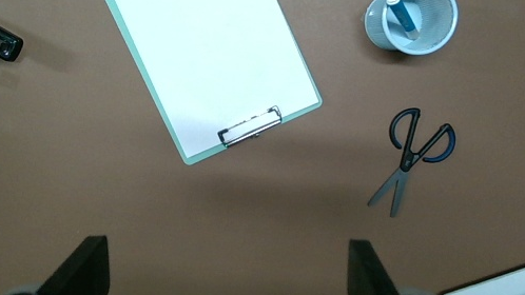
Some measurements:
Quick one: is the slim bright-blue marker at <399, 15> leftward of the tool tip? Answer yes or no.
Answer:
No
Estimate the camera's range to the slim bright-blue marker at <399, 15>. (in inches)
Answer:
20.4 inches
Given the wrist camera frame, should the end effector be moved up or down to point directly at the slim bright-blue marker at <399, 15>?
Answer:
Up
